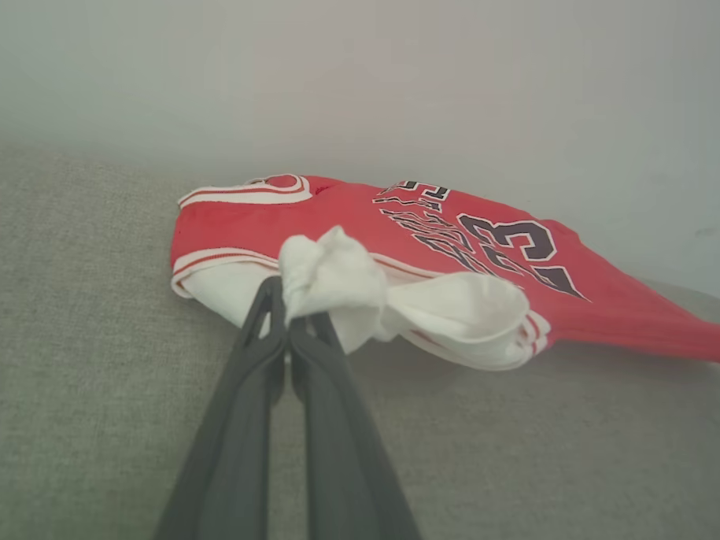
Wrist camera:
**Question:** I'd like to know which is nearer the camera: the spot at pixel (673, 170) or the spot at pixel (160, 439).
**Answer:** the spot at pixel (160, 439)

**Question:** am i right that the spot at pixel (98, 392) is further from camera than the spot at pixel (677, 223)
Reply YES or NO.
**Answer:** NO

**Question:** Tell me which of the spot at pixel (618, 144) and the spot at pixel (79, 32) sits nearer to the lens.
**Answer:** the spot at pixel (79, 32)

